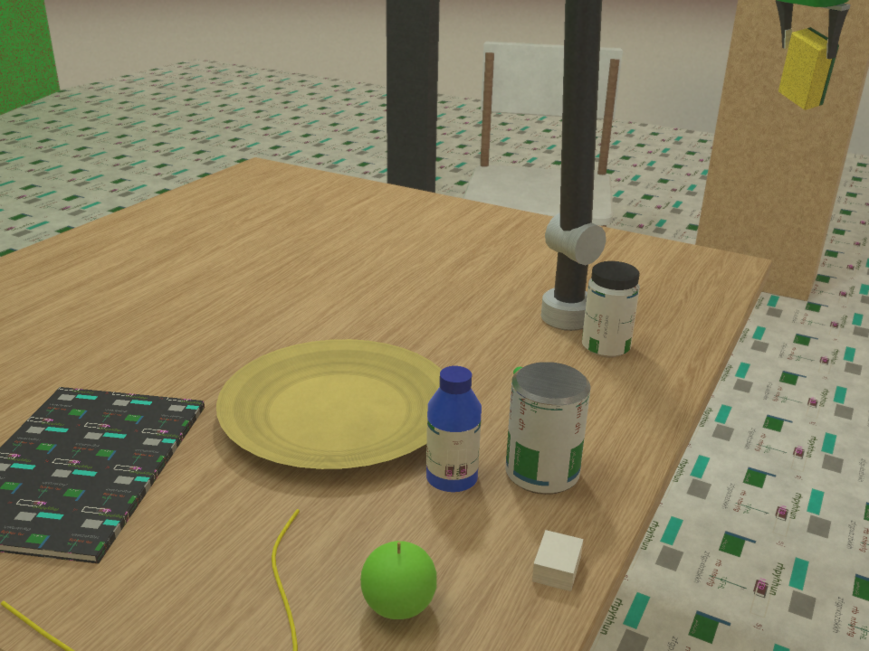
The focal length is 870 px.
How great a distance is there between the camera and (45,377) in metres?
1.007

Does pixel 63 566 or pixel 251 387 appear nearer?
pixel 63 566

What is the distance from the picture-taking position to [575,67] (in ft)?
3.216

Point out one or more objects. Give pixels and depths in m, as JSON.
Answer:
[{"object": "sponge", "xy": [806, 69], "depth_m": 1.215}, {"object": "bottle", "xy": [453, 432], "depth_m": 0.804}]

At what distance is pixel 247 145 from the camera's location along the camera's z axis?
4582 mm

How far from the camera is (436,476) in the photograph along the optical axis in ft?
2.739

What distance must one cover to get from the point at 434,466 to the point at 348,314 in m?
0.385

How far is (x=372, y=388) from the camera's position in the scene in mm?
993

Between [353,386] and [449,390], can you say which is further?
[353,386]

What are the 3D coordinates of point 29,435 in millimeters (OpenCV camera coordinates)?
(-416, 113, 889)

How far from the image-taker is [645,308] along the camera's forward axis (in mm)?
1199

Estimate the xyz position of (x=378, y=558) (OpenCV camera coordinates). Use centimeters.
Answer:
(-4.4, 18.3, 68.0)

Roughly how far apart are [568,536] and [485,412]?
232 mm

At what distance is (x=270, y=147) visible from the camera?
14.918 feet

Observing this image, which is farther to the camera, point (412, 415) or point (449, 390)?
point (412, 415)

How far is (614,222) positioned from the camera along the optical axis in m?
3.680

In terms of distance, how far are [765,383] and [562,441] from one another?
1934mm

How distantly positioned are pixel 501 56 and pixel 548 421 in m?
2.087
